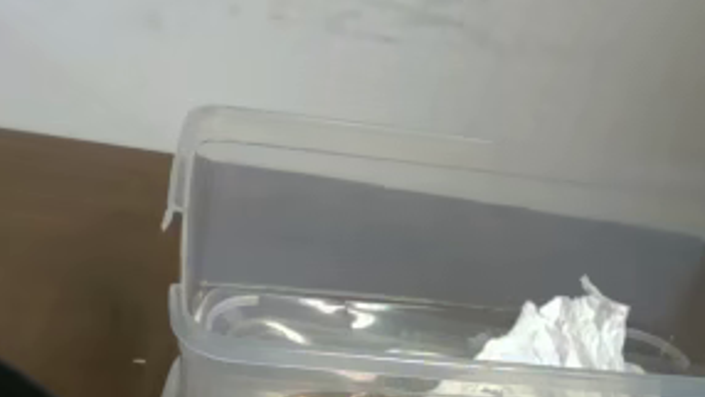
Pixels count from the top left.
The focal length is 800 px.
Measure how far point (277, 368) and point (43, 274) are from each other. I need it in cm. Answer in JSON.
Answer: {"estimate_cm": 22.7}
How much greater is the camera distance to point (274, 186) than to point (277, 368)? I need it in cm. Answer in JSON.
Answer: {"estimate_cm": 14.1}
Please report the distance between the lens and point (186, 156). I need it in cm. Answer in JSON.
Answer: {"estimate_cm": 34.3}
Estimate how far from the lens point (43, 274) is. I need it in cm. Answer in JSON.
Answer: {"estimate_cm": 43.6}
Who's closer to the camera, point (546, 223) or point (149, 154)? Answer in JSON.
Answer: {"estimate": "point (546, 223)"}
